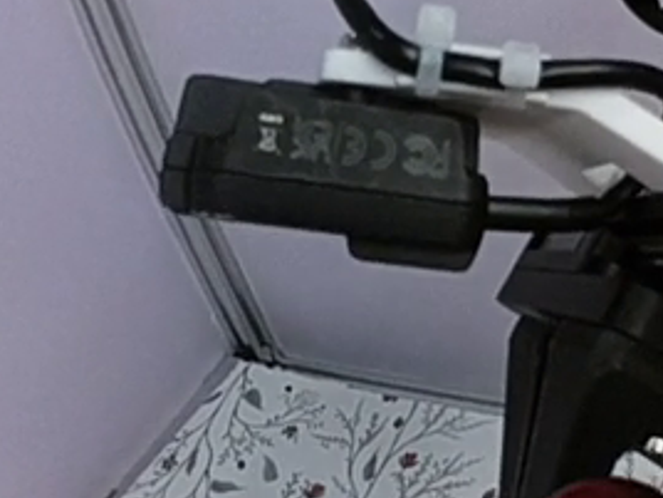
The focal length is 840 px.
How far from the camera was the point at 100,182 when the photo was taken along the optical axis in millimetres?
683

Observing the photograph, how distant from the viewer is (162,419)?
2.472 feet

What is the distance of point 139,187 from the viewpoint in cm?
71.8

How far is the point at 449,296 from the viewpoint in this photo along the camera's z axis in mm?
650

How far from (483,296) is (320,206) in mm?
515

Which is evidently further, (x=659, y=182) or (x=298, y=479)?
(x=298, y=479)

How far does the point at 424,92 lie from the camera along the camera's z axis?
12.9 centimetres

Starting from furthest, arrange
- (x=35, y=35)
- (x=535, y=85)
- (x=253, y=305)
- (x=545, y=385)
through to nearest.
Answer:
(x=253, y=305) → (x=35, y=35) → (x=545, y=385) → (x=535, y=85)

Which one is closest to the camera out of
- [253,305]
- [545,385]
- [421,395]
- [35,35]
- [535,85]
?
[535,85]

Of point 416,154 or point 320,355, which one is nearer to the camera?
point 416,154

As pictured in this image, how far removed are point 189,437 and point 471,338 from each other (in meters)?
0.256

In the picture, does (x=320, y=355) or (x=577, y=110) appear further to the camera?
(x=320, y=355)

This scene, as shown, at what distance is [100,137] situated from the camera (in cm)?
68.0

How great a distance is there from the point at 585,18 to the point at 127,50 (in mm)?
379

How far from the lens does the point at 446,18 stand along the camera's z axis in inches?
4.94

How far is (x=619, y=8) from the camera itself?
441 millimetres

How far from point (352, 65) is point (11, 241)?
548 mm

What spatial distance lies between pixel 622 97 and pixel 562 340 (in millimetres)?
46

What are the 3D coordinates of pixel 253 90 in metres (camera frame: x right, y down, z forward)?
(-0.013, -0.025, 0.132)

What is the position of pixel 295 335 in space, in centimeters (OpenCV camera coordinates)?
(-3.5, 8.3, 80.8)

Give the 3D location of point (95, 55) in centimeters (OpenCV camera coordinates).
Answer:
(-19.7, -15.4, 66.5)

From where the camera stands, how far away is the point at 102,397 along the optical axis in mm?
695

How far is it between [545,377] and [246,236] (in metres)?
0.609
